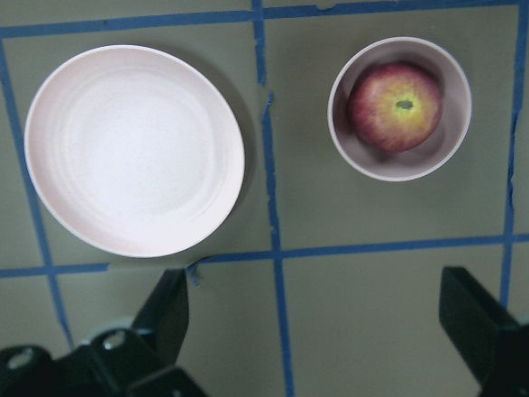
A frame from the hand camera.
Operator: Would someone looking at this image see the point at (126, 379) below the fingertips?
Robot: Yes.
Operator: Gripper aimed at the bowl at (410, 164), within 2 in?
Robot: No.
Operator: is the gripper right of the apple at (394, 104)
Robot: No.
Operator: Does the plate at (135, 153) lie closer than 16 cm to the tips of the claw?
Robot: No.
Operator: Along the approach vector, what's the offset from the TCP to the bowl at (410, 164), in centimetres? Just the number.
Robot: 23.1
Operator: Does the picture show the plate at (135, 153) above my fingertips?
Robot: Yes.
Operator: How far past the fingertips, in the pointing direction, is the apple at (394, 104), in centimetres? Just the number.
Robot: 19.7
